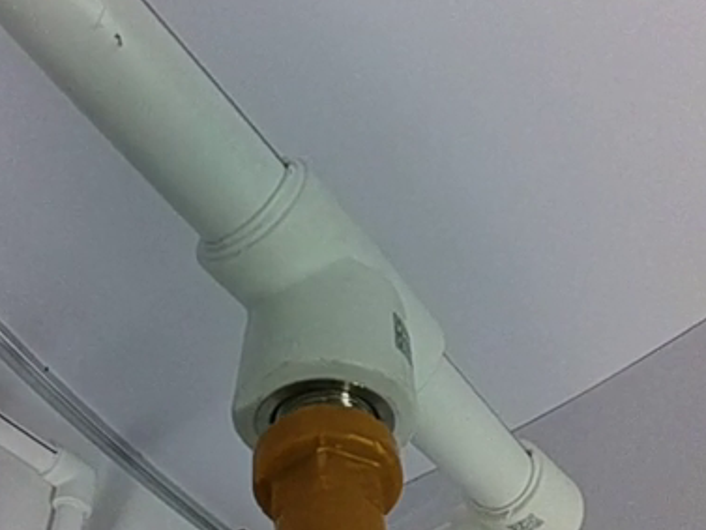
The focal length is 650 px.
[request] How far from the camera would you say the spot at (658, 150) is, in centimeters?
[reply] It's roughly 47.8 centimeters from the lens.
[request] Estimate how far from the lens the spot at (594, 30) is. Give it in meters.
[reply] Depth: 0.436 meters.
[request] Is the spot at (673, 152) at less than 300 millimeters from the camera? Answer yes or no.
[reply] No.
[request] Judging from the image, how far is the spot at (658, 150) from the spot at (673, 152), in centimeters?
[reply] Roughly 1.4 centimeters in a straight line.
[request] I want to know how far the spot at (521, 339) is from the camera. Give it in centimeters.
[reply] I'd say 56.1 centimeters.
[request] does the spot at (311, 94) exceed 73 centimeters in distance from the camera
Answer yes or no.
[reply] No.
